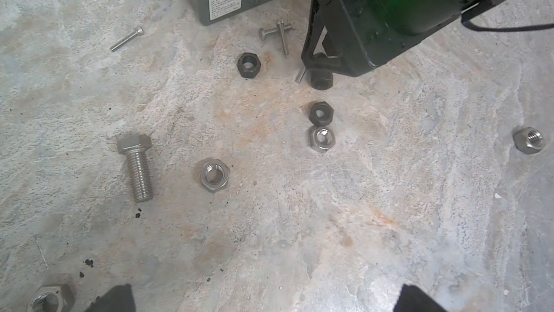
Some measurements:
Where do I need to move, side to side and up and down, to be pointing at the thin screw @ (137, 32)? No need to be exact. 12 centimetres to the left and 5 centimetres up
would 12 centimetres of forward travel leave the gripper short of the silver nut @ (50, 304) no
Quick one: is the silver nut @ (50, 304) leftward of the tool tip? yes
Please say distance from gripper finger tip until the thick bolt @ (132, 146). No need to be exact. 17 centimetres
In the gripper's frame of reference, is the silver nut @ (50, 304) up or down from the jaws' axis, and how much? No need to be exact. 10 centimetres down
How far is the thin screw @ (137, 32) in front of your fingers, counting only the direction they point? No need to be exact. 22 centimetres
